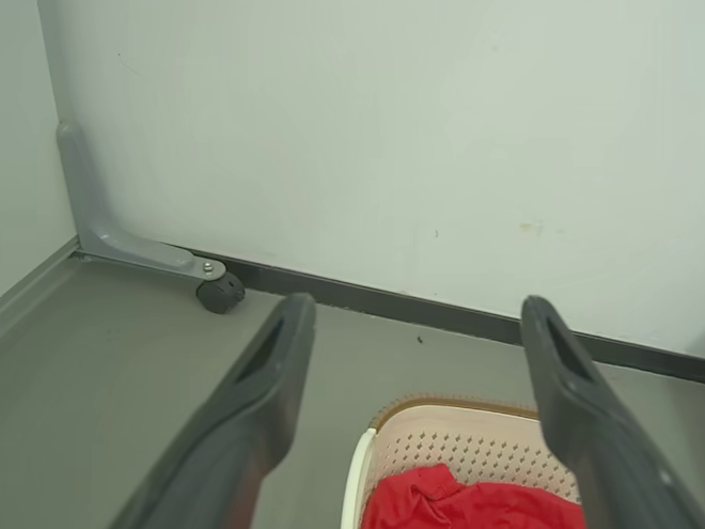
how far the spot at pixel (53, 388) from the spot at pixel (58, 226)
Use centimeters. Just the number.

22.1

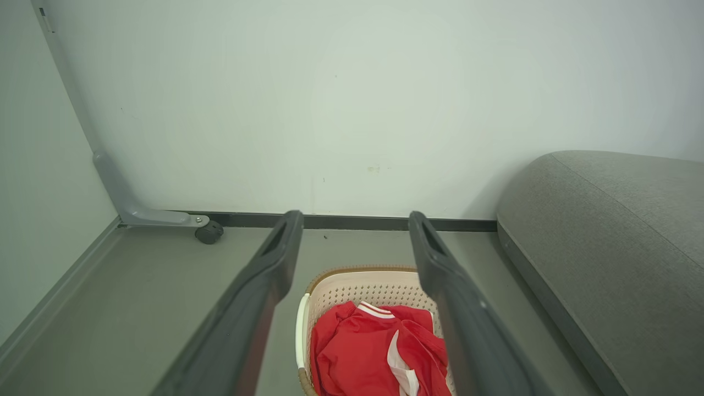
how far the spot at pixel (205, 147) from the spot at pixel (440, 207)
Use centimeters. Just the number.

63.0

